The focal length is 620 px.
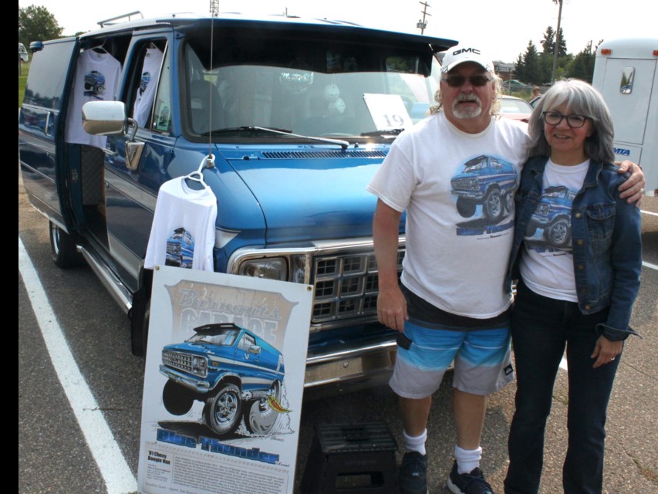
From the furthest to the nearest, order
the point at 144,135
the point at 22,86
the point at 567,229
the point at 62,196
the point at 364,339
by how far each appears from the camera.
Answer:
the point at 22,86
the point at 62,196
the point at 144,135
the point at 364,339
the point at 567,229

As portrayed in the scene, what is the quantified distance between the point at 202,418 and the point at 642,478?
225cm

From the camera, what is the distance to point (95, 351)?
4442mm

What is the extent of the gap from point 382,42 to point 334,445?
8.15 feet

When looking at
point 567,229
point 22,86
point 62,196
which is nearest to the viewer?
point 567,229

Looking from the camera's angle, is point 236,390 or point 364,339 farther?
point 364,339

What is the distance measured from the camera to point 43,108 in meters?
5.61

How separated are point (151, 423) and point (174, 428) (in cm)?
11

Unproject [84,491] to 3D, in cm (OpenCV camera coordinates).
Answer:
(-116, 116, 298)

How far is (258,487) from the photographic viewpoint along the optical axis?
2.63m

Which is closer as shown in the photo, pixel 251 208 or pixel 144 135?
pixel 251 208

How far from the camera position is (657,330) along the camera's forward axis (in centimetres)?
509

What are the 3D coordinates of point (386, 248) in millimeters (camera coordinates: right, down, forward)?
(246, 5, 2643)

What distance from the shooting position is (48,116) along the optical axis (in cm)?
541

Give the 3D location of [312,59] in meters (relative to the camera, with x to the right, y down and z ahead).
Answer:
(-0.10, -1.11, 3.69)

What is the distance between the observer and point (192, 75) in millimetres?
3437

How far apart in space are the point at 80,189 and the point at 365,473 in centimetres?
383

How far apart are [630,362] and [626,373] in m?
0.22

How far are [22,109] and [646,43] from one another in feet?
26.8

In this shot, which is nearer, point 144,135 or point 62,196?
point 144,135

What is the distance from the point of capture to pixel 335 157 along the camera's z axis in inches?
129

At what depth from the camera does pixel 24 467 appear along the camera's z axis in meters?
3.14

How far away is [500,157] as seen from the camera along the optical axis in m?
2.60
